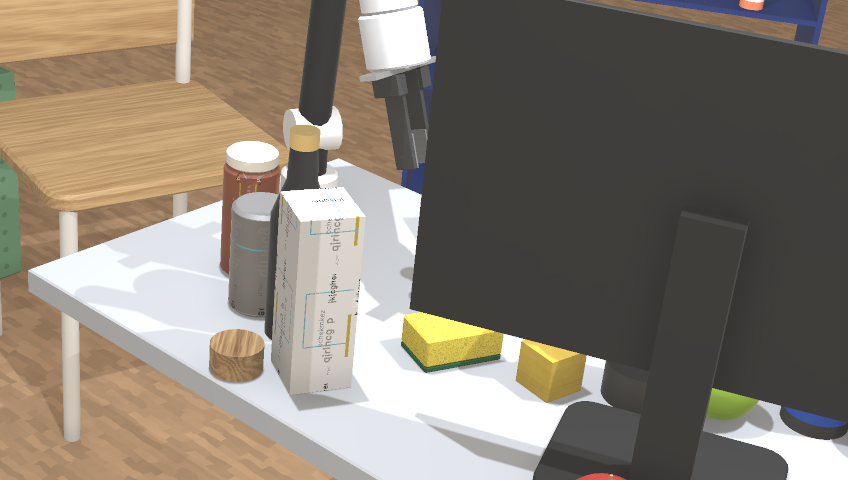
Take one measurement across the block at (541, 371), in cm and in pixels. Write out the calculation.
Physical size ≈ 6.6 cm
Edge pixels: (518, 366), (581, 382)
Size in the image = √((581 − 518)² + (382 − 366)²) = 65 px
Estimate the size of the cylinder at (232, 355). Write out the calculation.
Physical size ≈ 5.3 cm
Edge pixels: (209, 355), (263, 355)
Size in the image = 263 − 209 = 54 px
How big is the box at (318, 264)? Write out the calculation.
Physical size ≈ 20.3 cm
Edge pixels: (312, 391), (323, 188)
Size in the image = √((323 − 312)² + (391 − 188)²) = 203 px
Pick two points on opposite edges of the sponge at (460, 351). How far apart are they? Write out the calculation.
Physical size ≈ 9.9 cm
Edge pixels: (402, 337), (493, 360)
Size in the image = √((493 − 402)² + (360 − 337)²) = 94 px
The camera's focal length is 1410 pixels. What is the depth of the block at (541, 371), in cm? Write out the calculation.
Depth = focal length × physical size / size in the image = 1410 × 6.6 / 65 = 143.2 cm
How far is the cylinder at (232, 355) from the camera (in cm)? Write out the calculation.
Depth = focal length × physical size / size in the image = 1410 × 5.3 / 54 = 138.4 cm
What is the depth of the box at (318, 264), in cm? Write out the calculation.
Depth = focal length × physical size / size in the image = 1410 × 20.3 / 203 = 141.0 cm
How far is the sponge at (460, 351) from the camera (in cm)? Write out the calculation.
Depth = focal length × physical size / size in the image = 1410 × 9.9 / 94 = 148.5 cm
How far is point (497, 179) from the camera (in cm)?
125.0
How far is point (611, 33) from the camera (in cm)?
116.2
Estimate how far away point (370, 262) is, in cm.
165.4
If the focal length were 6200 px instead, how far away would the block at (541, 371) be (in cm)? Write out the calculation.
Depth = focal length × physical size / size in the image = 6200 × 6.6 / 65 = 629.5 cm
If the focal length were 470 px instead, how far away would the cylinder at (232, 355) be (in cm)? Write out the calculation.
Depth = focal length × physical size / size in the image = 470 × 5.3 / 54 = 46.1 cm
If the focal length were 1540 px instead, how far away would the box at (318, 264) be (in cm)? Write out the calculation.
Depth = focal length × physical size / size in the image = 1540 × 20.3 / 203 = 154.0 cm
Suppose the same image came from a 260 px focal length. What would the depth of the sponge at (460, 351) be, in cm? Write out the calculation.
Depth = focal length × physical size / size in the image = 260 × 9.9 / 94 = 27.4 cm
